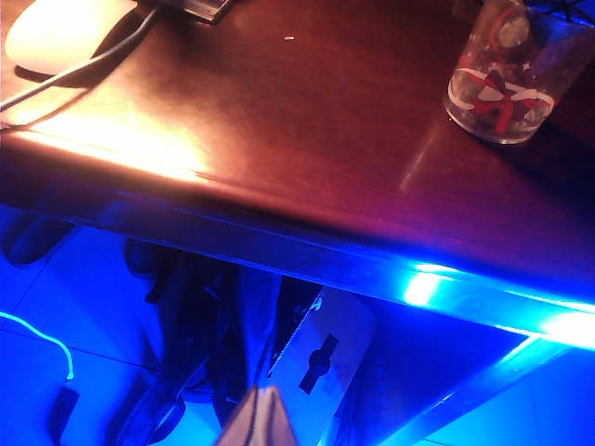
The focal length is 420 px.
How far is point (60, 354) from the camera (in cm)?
90.6
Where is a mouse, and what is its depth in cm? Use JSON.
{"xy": [57, 34], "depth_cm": 28.6}
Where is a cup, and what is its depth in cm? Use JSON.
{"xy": [525, 53], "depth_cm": 25.8}
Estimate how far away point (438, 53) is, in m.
0.38
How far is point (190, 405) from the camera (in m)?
0.89
